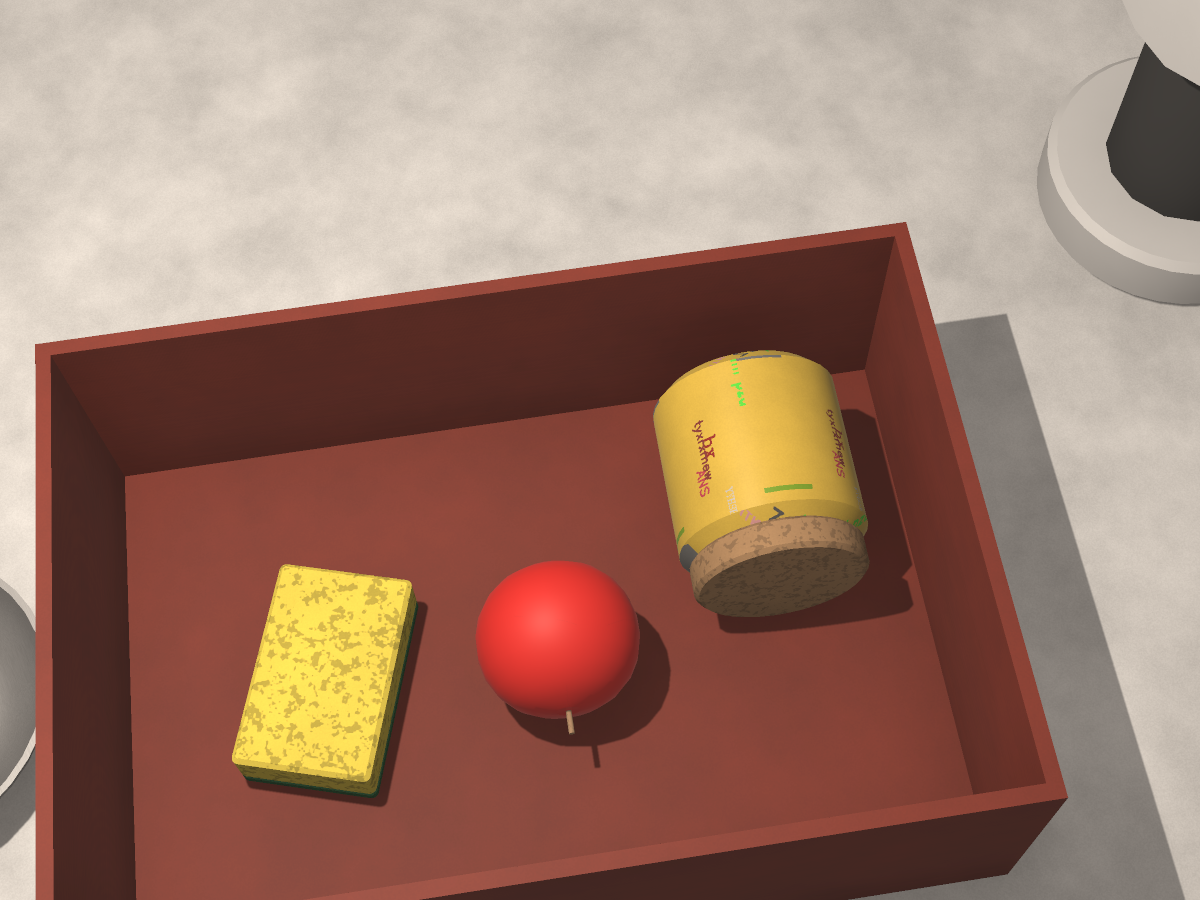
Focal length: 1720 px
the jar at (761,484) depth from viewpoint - 29 inches
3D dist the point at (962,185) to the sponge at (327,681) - 17 inches
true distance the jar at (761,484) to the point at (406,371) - 7 inches
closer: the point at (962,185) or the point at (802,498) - The point at (802,498)
